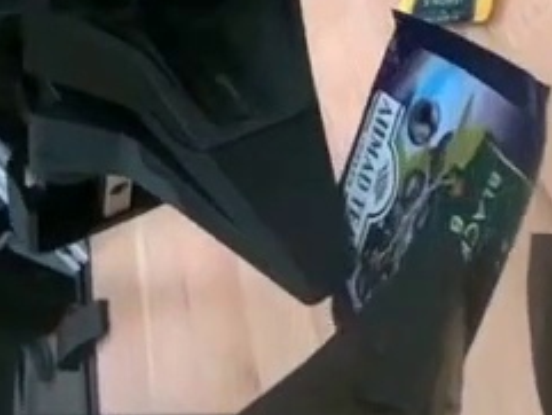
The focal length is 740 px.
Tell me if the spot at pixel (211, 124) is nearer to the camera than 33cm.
Yes

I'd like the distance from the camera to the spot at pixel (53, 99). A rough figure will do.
Depth: 18cm.

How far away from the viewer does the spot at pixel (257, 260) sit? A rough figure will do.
The spot at pixel (257, 260) sits about 16cm away.

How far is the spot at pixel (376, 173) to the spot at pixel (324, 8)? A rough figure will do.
Approximately 30cm.

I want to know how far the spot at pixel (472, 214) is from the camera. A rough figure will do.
It's roughly 12cm from the lens.

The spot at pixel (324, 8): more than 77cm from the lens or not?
No

